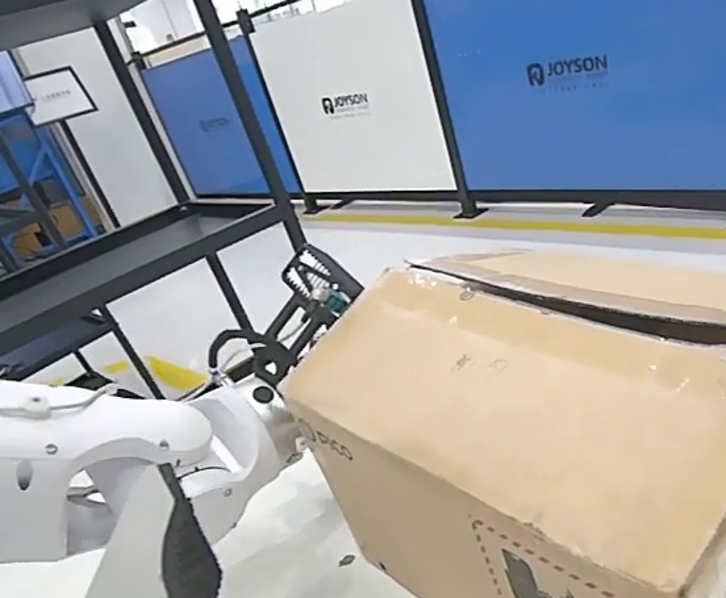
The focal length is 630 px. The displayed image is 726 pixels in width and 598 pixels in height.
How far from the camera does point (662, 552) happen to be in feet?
0.678

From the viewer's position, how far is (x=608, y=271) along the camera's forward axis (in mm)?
408

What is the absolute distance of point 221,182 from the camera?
4.248 m

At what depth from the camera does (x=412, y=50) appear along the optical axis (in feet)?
9.873

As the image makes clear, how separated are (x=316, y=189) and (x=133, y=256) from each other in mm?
2934

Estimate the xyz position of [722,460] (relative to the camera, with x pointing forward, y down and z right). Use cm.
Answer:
(22.0, 6.4, 13.7)

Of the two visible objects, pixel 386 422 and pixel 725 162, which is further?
pixel 725 162

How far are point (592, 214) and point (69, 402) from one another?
2.589 m

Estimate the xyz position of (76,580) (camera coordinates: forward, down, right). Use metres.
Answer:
(0.597, 0.251, -0.251)

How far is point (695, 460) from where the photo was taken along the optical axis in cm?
22.8

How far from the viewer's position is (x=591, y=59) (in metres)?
2.446

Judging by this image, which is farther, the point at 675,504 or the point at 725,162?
the point at 725,162

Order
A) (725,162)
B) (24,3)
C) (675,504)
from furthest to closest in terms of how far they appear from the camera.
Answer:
(725,162) → (24,3) → (675,504)

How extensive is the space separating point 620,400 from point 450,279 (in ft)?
0.563

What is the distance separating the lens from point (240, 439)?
1.552 ft

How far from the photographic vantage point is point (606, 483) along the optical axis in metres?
0.243

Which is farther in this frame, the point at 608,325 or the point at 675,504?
the point at 608,325

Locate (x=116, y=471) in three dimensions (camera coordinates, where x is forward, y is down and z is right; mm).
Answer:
(433, 112, -154)

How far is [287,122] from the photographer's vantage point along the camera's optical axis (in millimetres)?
3818

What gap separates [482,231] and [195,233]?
198.6 centimetres

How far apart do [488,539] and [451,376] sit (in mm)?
94

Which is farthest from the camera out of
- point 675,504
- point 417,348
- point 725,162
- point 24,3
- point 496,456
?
point 725,162

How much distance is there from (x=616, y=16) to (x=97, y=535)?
2467 millimetres
